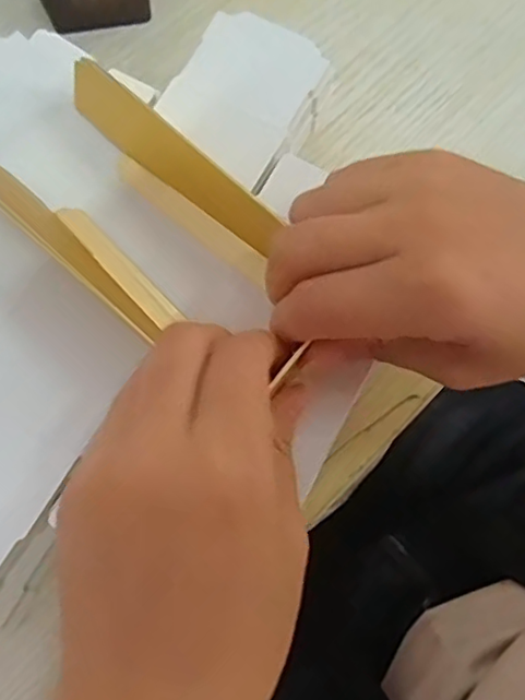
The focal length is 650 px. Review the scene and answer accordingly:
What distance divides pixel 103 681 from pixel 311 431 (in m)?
0.116

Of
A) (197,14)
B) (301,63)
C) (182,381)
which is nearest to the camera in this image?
(182,381)

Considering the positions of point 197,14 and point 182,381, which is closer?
point 182,381

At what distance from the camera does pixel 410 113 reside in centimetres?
30.0

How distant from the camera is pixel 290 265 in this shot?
194mm

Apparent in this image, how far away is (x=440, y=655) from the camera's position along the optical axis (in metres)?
0.338

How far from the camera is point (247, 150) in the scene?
0.824ft

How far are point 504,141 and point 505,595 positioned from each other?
0.762ft

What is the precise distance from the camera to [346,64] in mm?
306

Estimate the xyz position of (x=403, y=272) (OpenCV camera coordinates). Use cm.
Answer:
(3.7, -2.1, 17.4)

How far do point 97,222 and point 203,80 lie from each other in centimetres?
7.2

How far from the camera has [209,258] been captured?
0.239 metres

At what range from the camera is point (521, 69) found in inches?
12.13

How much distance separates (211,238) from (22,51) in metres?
0.113

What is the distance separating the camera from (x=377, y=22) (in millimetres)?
312

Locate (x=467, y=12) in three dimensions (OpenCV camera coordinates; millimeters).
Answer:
(101, -166, 316)

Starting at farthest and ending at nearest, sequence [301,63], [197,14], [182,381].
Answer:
1. [197,14]
2. [301,63]
3. [182,381]

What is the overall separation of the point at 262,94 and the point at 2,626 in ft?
0.725

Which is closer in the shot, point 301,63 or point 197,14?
point 301,63

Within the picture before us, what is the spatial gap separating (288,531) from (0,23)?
0.282m

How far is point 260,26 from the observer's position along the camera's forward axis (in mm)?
260

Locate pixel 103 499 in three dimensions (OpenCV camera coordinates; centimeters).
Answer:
(-4.1, 3.8, 16.8)
